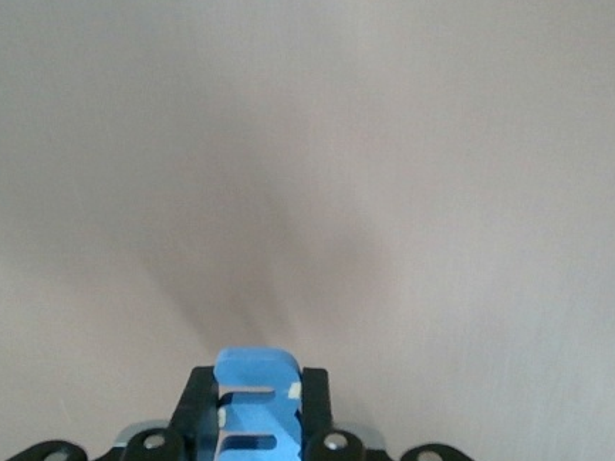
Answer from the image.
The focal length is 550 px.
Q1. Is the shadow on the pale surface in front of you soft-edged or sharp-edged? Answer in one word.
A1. Soft-edged

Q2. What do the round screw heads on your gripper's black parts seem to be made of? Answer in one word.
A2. Metal

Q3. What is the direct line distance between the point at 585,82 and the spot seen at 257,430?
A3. 15.3 centimeters.

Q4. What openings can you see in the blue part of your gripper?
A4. The blue part has horizontal slots cut through it.

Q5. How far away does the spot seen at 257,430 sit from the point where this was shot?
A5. 14.2 centimeters.

